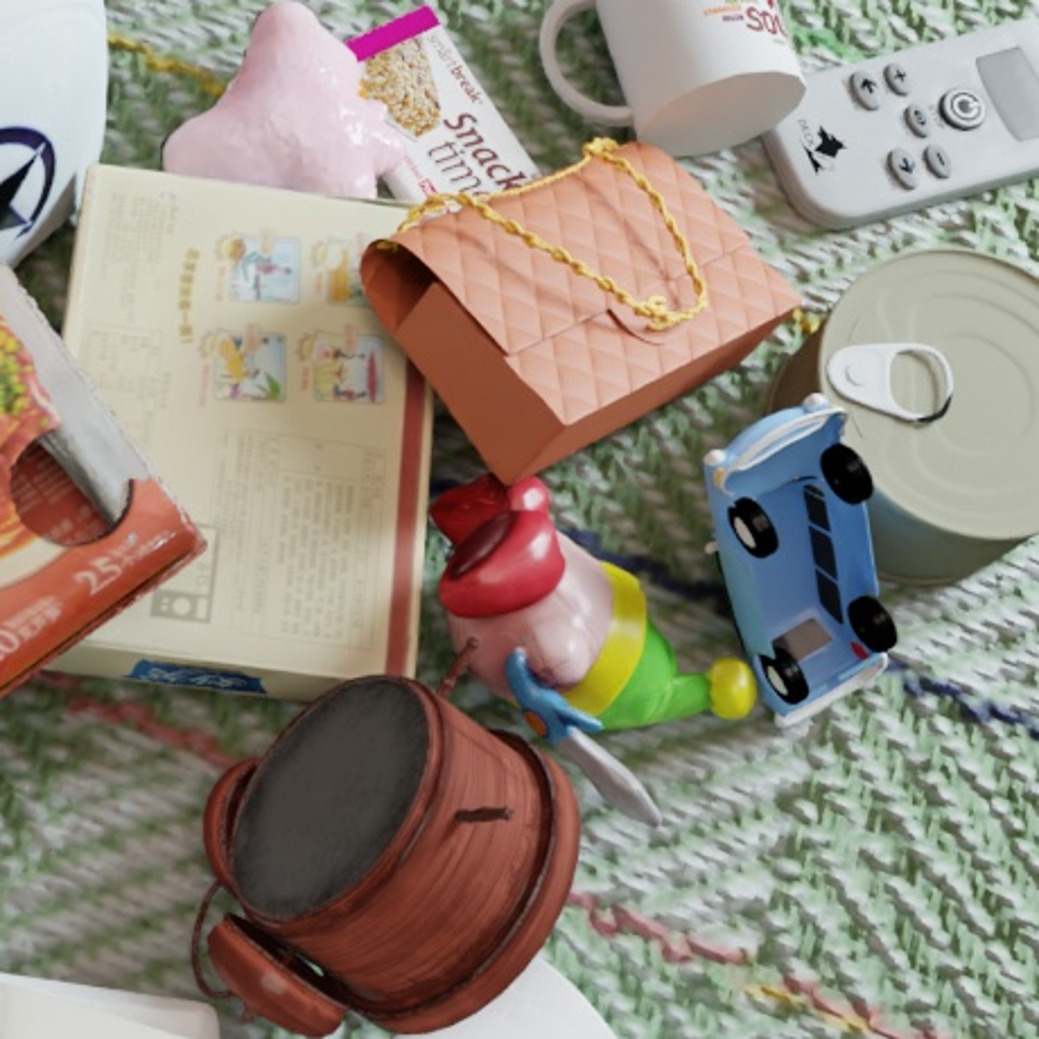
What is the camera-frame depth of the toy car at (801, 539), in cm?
81.3
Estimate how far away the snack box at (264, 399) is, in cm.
84.2
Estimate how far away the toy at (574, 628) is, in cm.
80.7
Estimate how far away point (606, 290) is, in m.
0.82
